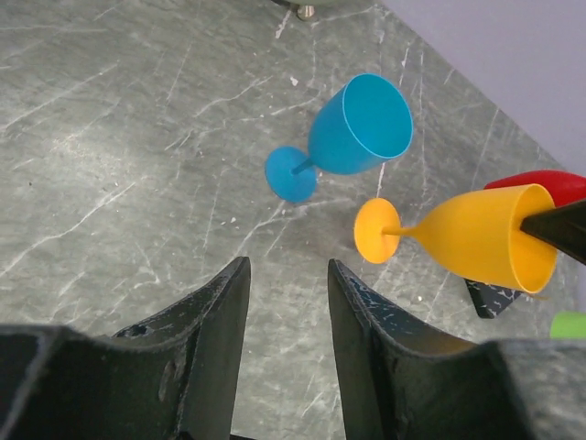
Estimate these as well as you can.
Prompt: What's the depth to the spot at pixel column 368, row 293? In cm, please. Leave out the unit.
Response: 10.4

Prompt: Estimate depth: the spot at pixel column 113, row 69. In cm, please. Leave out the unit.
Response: 37.3

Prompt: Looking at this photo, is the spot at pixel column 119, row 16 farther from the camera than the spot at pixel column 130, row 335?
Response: yes

